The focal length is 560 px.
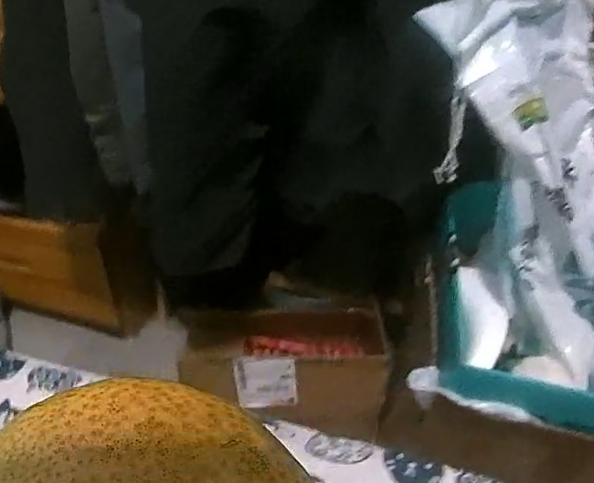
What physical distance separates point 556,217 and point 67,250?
2.172ft

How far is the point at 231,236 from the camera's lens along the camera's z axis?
55.8 cm

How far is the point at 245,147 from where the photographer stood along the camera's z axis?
0.516 metres

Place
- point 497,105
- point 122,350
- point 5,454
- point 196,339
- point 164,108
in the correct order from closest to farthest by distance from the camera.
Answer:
point 5,454 → point 497,105 → point 164,108 → point 196,339 → point 122,350

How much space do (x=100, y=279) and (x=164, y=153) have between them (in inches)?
15.16

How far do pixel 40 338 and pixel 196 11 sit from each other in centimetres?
70.3

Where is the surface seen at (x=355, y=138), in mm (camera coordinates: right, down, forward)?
(62, -104, 565)

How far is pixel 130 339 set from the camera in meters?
0.902

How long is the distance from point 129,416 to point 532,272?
47.6 cm

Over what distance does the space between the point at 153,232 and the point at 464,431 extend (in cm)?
35.1

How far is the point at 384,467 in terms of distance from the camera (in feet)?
1.041

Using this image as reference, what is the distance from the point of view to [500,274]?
1.723 feet

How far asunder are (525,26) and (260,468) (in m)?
0.465

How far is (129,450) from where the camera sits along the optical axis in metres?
0.078

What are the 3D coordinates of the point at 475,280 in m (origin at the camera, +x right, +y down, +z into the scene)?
(0.184, 0.031, 0.558)

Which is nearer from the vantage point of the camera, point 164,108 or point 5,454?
point 5,454

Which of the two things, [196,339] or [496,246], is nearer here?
[496,246]

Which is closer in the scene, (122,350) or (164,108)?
(164,108)

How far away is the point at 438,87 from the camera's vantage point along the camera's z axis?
1.607ft

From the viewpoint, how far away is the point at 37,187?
60.4cm

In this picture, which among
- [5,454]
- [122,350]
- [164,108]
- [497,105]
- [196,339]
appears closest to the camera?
[5,454]

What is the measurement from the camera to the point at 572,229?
1.476 feet

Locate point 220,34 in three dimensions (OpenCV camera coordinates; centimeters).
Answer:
(-5.0, -16.7, 42.9)
